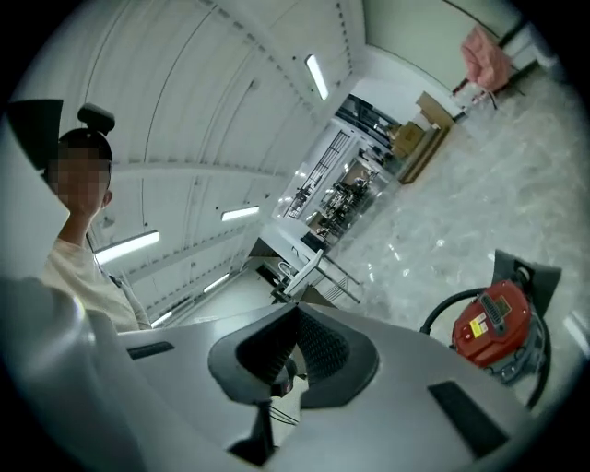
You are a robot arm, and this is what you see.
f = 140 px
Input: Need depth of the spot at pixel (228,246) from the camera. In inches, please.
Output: Approx. 158 in
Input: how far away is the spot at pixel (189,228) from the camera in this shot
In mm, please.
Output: Approx. 2353 mm
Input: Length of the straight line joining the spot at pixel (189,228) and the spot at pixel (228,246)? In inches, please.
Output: Approx. 68 in
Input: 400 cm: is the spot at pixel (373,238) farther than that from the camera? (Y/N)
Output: N
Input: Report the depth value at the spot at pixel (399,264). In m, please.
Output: Approx. 1.40 m
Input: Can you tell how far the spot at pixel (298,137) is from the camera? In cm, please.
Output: Approx. 309 cm
